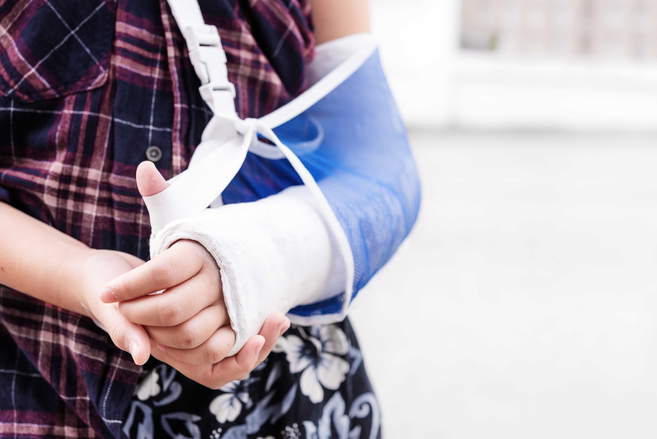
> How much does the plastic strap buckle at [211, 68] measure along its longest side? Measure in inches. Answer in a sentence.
The longest measurement of the plastic strap buckle at [211, 68] is around 2.7 inches.
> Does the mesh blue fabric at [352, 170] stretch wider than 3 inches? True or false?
true
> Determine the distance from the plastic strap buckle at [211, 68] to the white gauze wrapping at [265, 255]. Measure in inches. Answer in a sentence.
In the real scene, the plastic strap buckle at [211, 68] and the white gauze wrapping at [265, 255] are separated by 6.1 inches, point to point.
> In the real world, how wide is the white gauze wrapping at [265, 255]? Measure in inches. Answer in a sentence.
For the white gauze wrapping at [265, 255], the width is 4.2 inches.
